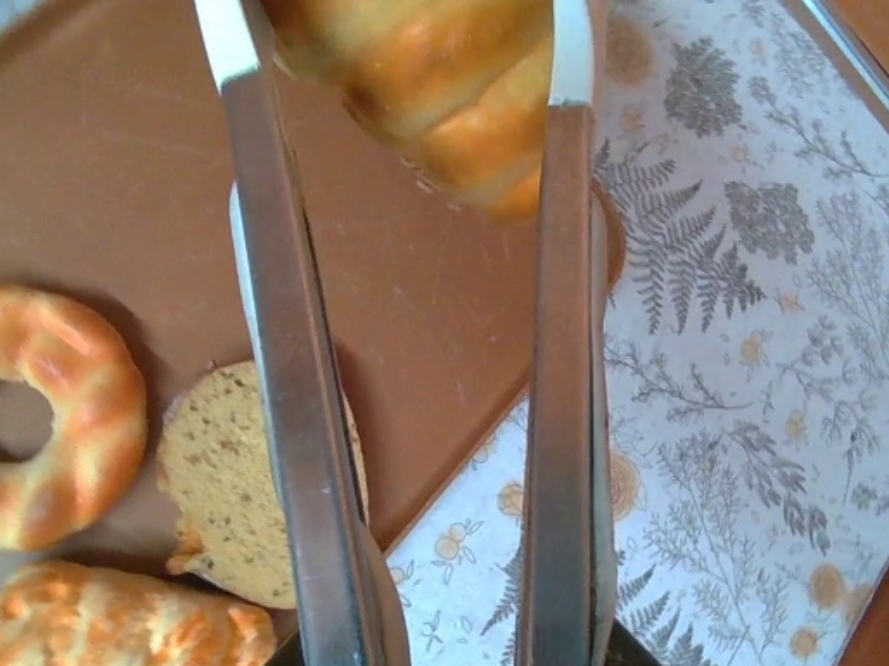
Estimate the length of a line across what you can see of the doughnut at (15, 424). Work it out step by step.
True span ≈ 10.2 cm
Edges: (15, 286), (15, 549)
Span in pixels = 549 - 286 = 263 px
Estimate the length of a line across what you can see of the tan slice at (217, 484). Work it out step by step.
True span ≈ 9.1 cm
Edges: (203, 378), (232, 592)
Span in pixels = √((232 - 203)² + (592 - 378)²) = 216 px
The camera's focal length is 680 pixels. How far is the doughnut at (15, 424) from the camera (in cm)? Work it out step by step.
Depth = focal length · true span / span in pixels = 680 · 10.2 / 263 = 26.4 cm
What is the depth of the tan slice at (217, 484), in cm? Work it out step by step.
Depth = focal length · true span / span in pixels = 680 · 9.1 / 216 = 28.6 cm
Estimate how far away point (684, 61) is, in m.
0.401
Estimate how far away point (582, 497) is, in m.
0.077
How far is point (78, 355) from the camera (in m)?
0.265
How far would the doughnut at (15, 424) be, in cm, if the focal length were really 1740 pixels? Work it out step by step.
Depth = focal length · true span / span in pixels = 1740 · 10.2 / 263 = 67.5 cm
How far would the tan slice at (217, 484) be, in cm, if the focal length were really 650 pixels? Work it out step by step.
Depth = focal length · true span / span in pixels = 650 · 9.1 / 216 = 27.4 cm
